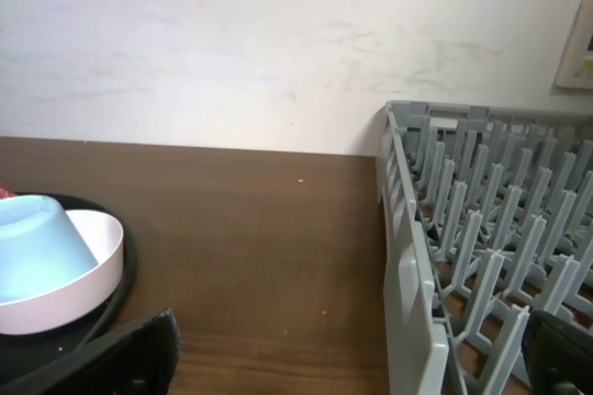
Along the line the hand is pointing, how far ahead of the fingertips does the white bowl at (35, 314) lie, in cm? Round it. 13
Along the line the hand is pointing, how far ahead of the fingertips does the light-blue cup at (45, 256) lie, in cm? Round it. 15
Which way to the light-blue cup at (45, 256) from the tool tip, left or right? left
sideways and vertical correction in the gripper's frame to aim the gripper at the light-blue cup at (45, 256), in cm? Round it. left 23 and down 8
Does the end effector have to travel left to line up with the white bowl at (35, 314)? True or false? True.
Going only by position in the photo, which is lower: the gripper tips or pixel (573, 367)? Pixel (573, 367).
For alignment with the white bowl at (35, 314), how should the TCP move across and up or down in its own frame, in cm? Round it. left 23 and down 12
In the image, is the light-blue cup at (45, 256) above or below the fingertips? Above.
